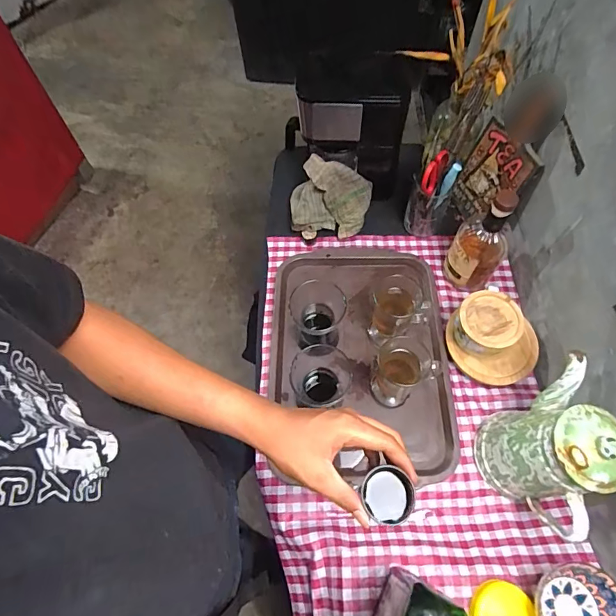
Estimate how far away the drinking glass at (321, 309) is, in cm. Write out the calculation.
Edges: (316, 279), (316, 344)
Actual span ~ 11.1 cm
Span in the image = 344 - 279 = 65 px
Focal length ~ 410 px
Depth = focal length * actual span / span in the image = 410 * 11.1 / 65 = 70.0 cm
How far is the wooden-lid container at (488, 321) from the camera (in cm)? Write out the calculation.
Edges: (454, 319), (524, 319)
Actual span ~ 11.9 cm
Span in the image = 524 - 454 = 70 px
Depth = focal length * actual span / span in the image = 410 * 11.9 / 70 = 69.7 cm
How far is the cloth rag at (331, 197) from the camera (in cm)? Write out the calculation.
Edges: (311, 153), (311, 240)
Actual span ~ 17.7 cm
Span in the image = 240 - 153 = 87 px
Depth = focal length * actual span / span in the image = 410 * 17.7 / 87 = 83.4 cm
